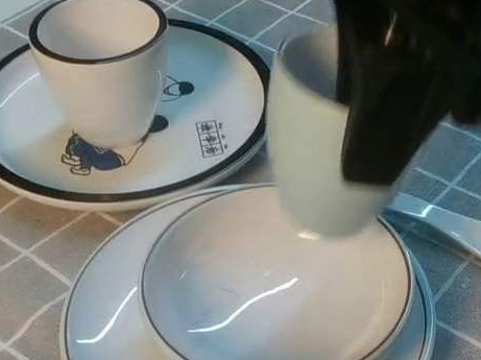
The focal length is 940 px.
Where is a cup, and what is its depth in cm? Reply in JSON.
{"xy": [96, 33], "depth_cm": 55.8}
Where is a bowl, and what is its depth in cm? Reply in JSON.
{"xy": [277, 305], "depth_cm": 47.9}
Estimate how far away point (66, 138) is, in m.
0.586
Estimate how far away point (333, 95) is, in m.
0.378
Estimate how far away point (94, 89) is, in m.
0.528
